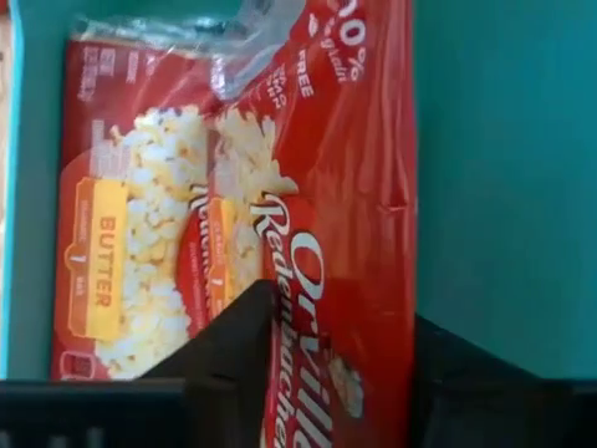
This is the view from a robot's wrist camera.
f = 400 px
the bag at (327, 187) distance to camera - 8 cm
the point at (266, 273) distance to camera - 10 cm
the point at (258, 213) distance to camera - 11 cm
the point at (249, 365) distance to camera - 6 cm
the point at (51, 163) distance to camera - 14 cm
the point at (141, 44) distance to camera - 15 cm
